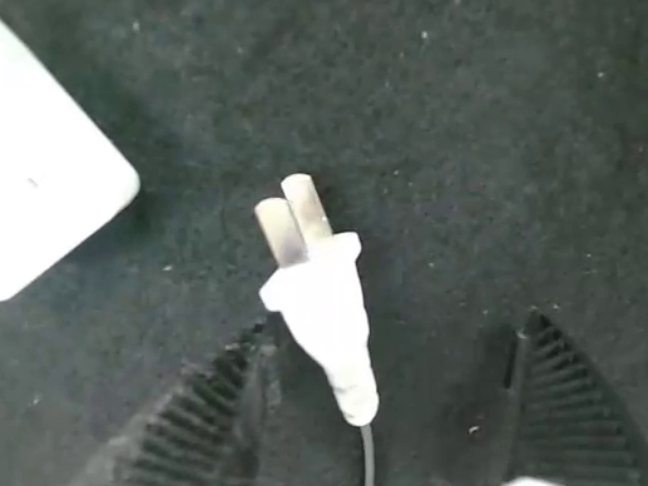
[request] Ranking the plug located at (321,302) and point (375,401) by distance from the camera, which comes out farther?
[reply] Point (375,401).
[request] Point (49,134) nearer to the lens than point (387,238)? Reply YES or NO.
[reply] YES.
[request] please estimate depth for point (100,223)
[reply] 10.8cm.
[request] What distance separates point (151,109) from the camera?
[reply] 10.6cm.
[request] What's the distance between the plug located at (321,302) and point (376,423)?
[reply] 4.7cm.
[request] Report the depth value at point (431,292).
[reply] 12.8cm.
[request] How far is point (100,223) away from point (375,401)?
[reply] 7.1cm.
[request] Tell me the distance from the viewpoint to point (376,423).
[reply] 13.8cm.
